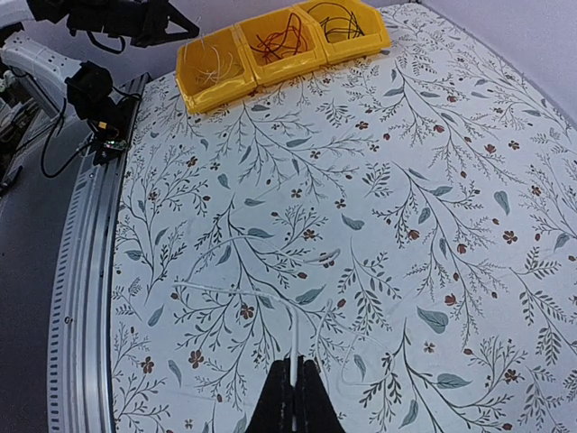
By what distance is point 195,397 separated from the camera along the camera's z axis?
0.845 feet

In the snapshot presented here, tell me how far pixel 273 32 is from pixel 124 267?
502mm

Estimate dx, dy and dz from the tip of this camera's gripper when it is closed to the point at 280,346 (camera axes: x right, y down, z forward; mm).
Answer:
(-10, 71, 177)

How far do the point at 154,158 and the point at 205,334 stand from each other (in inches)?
12.11

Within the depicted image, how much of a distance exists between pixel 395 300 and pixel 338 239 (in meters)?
0.09

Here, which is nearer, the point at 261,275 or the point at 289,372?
the point at 289,372

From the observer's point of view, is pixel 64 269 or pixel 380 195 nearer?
pixel 380 195

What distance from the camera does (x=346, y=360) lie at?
0.25 m

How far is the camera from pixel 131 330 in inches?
12.25

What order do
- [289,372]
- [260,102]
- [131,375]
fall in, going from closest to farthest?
[289,372]
[131,375]
[260,102]

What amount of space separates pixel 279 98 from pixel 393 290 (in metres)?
0.34

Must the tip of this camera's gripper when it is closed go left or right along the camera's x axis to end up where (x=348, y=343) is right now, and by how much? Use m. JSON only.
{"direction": "right", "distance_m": 0.052}

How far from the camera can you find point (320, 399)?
0.07 meters

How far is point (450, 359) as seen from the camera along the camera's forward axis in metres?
0.23

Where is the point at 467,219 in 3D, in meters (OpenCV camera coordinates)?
(0.189, 0.005, 0.291)

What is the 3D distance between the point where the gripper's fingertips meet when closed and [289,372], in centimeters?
18.6

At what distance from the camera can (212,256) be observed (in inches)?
13.42

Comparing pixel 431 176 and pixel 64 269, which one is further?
pixel 64 269

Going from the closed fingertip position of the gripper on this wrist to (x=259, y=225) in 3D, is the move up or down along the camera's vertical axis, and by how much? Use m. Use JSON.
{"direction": "up", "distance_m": 0.041}

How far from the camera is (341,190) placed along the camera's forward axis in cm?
34.8

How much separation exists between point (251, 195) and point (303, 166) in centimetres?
7.4

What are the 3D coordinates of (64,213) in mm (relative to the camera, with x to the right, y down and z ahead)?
(-411, -3, 458)

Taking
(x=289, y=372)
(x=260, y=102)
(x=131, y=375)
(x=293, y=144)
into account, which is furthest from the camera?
(x=260, y=102)

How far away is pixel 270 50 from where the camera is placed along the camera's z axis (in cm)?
54.6

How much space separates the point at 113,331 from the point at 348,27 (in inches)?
25.17

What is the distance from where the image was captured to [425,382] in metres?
0.22

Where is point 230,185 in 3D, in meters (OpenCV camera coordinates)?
(-0.077, -0.038, 0.391)
